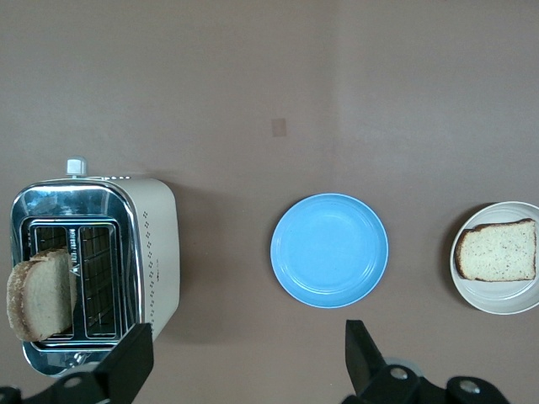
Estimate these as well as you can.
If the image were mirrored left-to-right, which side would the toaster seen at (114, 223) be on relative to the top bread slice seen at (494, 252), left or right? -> Right.
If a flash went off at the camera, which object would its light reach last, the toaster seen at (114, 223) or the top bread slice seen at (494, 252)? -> The top bread slice.
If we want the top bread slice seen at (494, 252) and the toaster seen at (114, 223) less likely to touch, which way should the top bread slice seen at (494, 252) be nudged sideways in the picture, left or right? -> Right.
